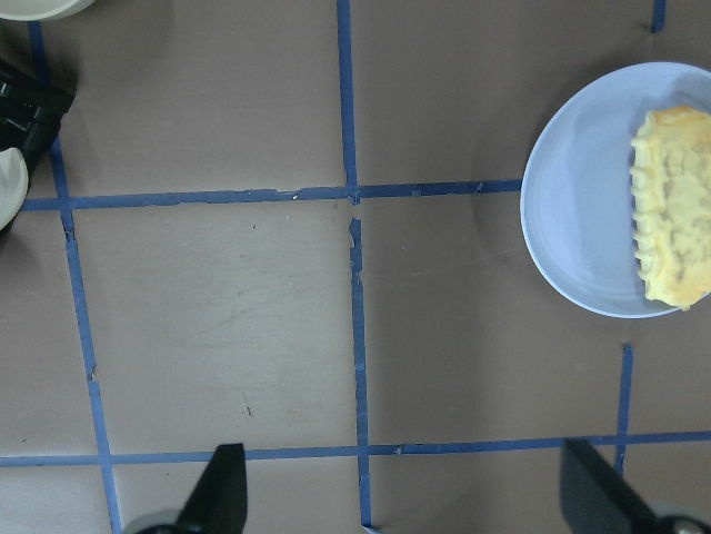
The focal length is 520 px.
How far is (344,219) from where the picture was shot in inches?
17.12

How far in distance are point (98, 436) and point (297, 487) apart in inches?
7.54

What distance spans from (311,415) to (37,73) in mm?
365

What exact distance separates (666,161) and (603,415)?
0.236m

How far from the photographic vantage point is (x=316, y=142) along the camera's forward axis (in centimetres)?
42.1

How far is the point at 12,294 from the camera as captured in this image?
1.467ft

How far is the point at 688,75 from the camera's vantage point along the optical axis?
392 mm

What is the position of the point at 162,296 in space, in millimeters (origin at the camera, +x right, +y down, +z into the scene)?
(-170, 24, 449)

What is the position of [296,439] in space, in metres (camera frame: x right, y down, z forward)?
(-0.058, 0.159, 0.481)

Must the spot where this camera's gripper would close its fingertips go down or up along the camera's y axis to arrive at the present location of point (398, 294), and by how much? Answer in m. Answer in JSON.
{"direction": "up", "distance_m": 0.035}

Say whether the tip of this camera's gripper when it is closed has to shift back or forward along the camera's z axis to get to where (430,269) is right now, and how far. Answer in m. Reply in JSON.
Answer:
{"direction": "forward", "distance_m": 0.285}

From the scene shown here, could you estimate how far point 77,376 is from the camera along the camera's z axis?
0.465 metres

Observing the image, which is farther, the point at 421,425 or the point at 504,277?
the point at 421,425

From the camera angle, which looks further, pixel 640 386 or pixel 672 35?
pixel 640 386

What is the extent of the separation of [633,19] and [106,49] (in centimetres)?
41.4

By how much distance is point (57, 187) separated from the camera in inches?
16.80

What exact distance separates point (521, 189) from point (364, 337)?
182 millimetres

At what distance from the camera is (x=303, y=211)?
433 mm

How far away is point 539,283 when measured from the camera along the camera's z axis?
17.67 inches

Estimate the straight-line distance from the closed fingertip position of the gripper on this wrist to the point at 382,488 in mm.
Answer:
366

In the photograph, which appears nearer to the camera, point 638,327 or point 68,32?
point 68,32

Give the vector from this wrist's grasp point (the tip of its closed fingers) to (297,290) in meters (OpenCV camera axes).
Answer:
(-0.066, -0.038, 0.288)

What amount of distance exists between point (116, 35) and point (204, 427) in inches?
13.43

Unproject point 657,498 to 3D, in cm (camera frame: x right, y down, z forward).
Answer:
(29.0, 22.3, 49.8)

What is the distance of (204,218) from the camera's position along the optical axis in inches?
17.07
